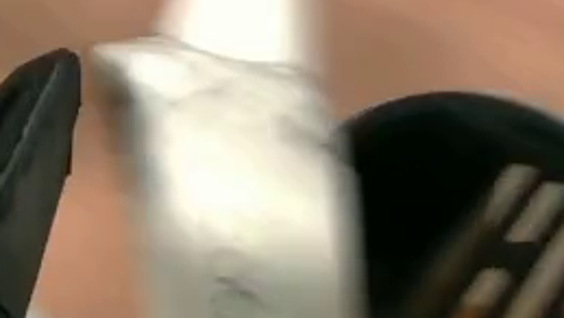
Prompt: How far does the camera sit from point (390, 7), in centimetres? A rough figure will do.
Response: Approximately 65 cm

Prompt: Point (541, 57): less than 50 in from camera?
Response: Yes

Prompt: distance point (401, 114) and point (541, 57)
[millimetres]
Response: Approximately 354 mm

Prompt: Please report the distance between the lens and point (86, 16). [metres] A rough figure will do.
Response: Approximately 0.66 m

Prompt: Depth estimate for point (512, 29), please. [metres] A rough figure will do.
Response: Approximately 0.62 m

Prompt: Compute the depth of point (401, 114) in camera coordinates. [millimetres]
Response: Approximately 293 mm

